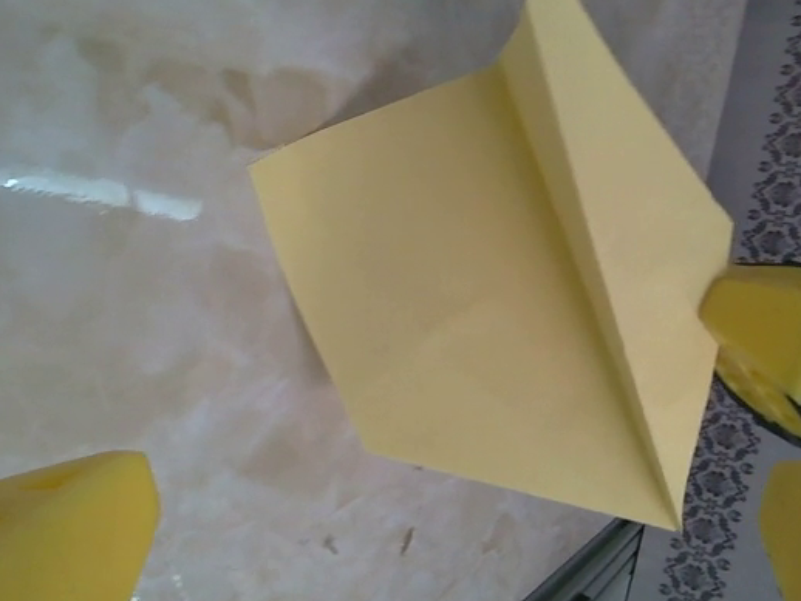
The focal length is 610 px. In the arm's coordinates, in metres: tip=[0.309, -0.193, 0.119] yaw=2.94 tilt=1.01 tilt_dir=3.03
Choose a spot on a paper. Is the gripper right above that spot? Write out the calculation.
Paper: pixel (500, 243)
Going straight down, the gripper lands at: (92, 319)
Error right in the image ~ 0.091 m
Error up in the image ~ 0.004 m
Image right, in the arm's axes = (cos(yaw), sin(yaw)) = (cos(2.94), sin(2.94)) = (-0.980, 0.200)
Image up, in the arm's axes = (-sin(yaw), cos(yaw)) = (-0.200, -0.980)
Move = error right * image right + error up * image up = 0.091 * (-0.980, 0.200) + 0.004 * (-0.200, -0.980) = (-0.090, 0.014) m
Target = tip + move = (0.309, -0.193) + (-0.090, 0.014) = (0.219, -0.179) m
Length of the move = sqrt((-0.090)**2 + 0.014**2) = 0.091 m
Lined up (within 0.02 m)? 0.091 >= 0.02, so no
